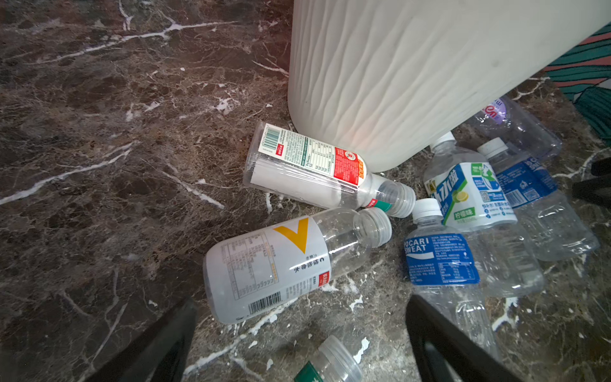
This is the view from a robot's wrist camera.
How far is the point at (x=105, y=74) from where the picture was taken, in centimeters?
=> 29.2cm.
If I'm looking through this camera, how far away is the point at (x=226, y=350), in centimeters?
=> 20.7cm.
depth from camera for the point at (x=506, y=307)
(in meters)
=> 0.271m.
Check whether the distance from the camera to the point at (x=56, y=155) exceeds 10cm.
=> Yes.
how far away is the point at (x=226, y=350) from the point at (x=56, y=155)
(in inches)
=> 10.9in.
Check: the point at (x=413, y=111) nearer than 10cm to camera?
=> No.
